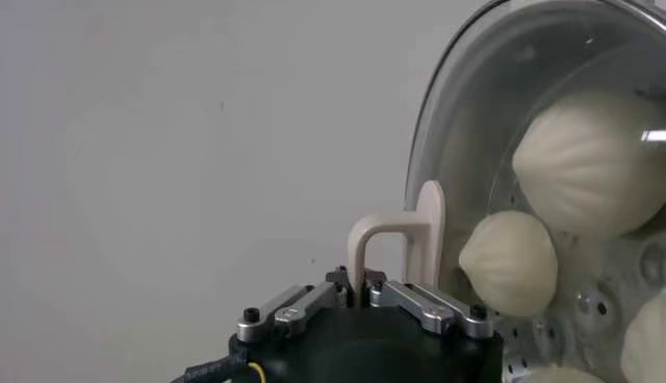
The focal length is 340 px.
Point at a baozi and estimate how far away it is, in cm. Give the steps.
Pixel: (507, 261)
Edges: (474, 287), (550, 243)
Apparent span = √((550 - 474)² + (287 - 243)²) = 88 px
Physical span ≈ 6.2 cm
Distance from the camera = focal length × physical span / apparent span = 340 × 6.2 / 88 = 24.0 cm
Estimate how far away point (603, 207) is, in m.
0.164
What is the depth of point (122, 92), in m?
0.484
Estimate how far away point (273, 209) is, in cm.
51.0
